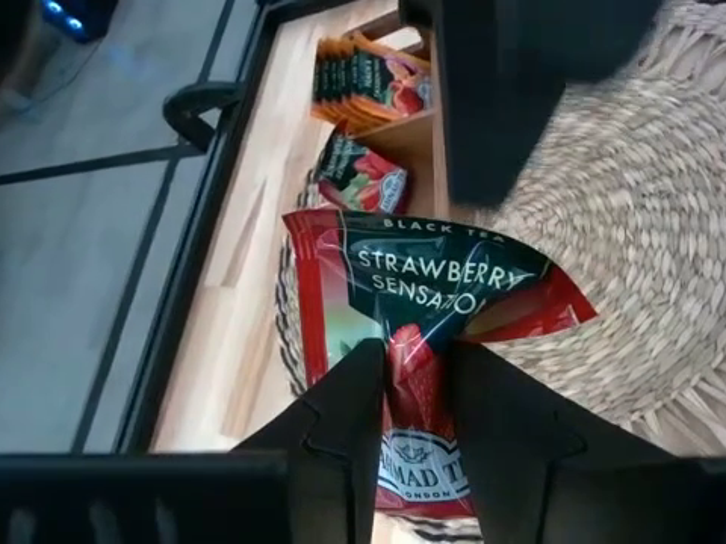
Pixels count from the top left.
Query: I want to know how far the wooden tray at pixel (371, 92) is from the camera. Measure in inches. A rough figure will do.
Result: 13
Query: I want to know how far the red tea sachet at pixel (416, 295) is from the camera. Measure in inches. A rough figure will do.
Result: 4
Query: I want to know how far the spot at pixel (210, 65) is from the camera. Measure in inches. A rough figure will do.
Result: 88
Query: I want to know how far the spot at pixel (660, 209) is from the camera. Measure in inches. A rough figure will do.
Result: 10
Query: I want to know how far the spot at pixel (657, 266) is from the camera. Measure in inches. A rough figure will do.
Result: 10
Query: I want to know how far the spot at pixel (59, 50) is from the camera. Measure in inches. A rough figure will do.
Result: 125
